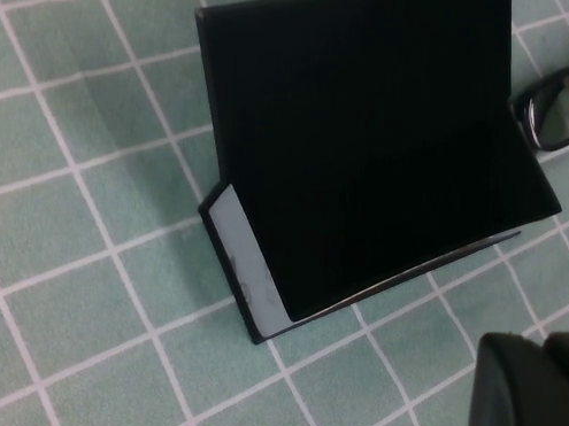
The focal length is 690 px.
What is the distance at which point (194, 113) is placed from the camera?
0.33 metres

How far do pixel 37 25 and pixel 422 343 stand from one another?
233 millimetres

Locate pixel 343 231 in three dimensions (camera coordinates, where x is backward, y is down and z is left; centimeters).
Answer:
(-30.1, 0.8, -2.5)

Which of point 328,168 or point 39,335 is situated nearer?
point 39,335

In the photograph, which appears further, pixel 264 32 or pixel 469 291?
pixel 469 291

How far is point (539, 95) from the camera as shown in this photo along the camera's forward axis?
0.41m

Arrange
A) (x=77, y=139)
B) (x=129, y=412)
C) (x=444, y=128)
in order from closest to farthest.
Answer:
(x=129, y=412)
(x=77, y=139)
(x=444, y=128)

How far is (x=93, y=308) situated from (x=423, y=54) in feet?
0.60

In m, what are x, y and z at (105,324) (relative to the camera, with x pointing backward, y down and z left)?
(-0.283, 0.046, 0.074)

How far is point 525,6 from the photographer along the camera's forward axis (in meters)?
0.45

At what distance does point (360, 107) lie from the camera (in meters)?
0.30

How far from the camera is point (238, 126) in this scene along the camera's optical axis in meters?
0.28

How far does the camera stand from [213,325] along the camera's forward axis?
0.986ft

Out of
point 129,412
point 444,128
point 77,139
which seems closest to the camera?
point 129,412

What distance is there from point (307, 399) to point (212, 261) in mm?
75

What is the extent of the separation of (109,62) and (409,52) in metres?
0.14

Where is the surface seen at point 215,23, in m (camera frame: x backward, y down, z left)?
(-0.250, -0.068, 0.025)

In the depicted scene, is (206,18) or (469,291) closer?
(206,18)

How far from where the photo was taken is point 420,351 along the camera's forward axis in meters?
0.34

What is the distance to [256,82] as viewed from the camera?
269 millimetres

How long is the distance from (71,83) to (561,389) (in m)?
0.27

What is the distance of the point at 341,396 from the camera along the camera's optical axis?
31.3 centimetres

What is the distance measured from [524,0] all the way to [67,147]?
0.31 metres
